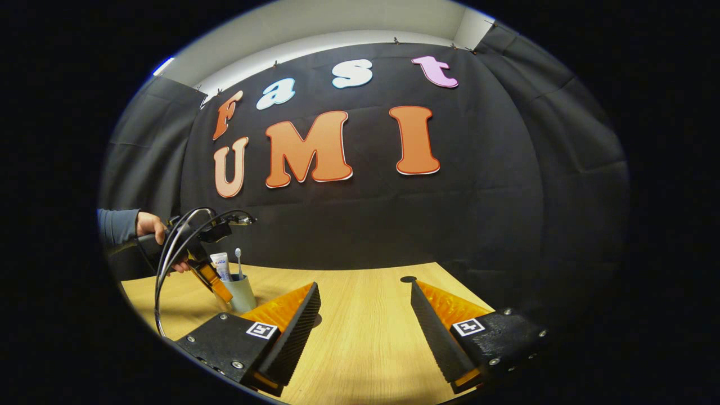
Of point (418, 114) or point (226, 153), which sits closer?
point (418, 114)

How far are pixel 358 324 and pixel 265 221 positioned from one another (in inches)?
24.53

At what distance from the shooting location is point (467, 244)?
0.61 metres

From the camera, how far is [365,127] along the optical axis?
609 mm

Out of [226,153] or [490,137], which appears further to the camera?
[226,153]

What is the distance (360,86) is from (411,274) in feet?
2.82

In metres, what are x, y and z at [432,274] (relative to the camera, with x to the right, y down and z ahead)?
(0.231, 0.251, 0.528)

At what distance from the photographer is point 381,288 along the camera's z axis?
0.48 metres

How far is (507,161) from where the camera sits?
54.0cm

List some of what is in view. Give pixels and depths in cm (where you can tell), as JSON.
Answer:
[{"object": "cup", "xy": [241, 292], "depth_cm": 29.5}, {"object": "toothpaste", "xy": [220, 265], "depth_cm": 29.5}, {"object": "tabletop", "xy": [365, 337], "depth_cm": 24.2}, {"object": "grey sleeve", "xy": [117, 225]}]

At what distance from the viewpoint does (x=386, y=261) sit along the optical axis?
663 mm

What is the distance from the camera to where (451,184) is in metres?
0.60

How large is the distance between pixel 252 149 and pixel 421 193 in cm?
76.8

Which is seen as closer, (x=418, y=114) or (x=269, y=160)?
(x=418, y=114)

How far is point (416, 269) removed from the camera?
603mm

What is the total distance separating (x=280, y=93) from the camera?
660 millimetres

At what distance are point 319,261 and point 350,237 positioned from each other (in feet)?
0.59

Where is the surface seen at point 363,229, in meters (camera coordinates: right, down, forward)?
(0.003, 0.091, 0.657)
